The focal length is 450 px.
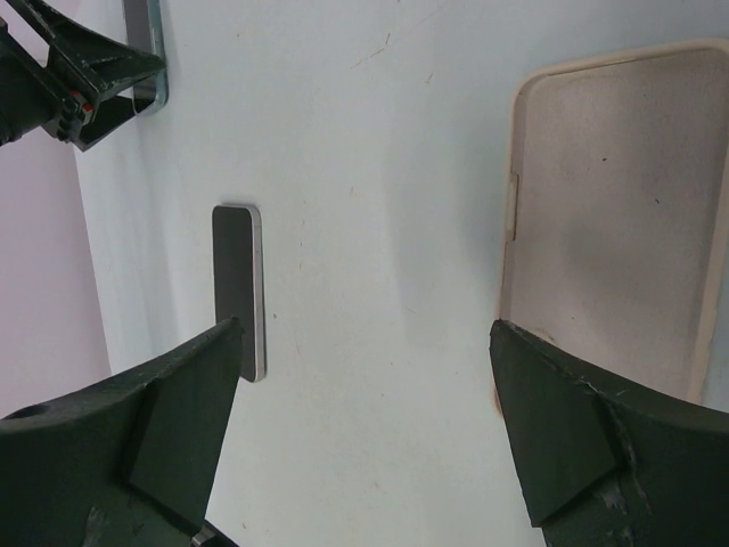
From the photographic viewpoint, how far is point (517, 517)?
21.1 centimetres

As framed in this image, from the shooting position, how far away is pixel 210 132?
38.4cm

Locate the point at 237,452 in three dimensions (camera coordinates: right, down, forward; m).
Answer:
(-0.129, 0.172, 0.433)

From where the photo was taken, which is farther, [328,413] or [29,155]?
[29,155]

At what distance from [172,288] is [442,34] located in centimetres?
40.9

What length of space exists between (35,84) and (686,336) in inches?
19.28

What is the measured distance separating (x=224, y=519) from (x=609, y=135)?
51.5 cm

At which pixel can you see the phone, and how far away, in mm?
(239, 291), 367 mm

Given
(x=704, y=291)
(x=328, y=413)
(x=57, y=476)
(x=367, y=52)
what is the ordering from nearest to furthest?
(x=57, y=476) → (x=704, y=291) → (x=367, y=52) → (x=328, y=413)

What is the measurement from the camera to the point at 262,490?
40.5cm

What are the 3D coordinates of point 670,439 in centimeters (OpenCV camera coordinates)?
(4.1, 2.2, 6.0)

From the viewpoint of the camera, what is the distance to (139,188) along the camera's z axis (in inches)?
21.00

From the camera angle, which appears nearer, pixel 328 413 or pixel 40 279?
pixel 328 413

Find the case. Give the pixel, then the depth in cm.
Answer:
(615, 217), 16.1 cm

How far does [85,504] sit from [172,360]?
0.039 meters

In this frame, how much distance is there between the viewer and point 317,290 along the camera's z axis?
30.2 centimetres

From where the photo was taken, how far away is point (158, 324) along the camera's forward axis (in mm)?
549

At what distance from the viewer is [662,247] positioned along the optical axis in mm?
152

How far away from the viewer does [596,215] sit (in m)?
0.166
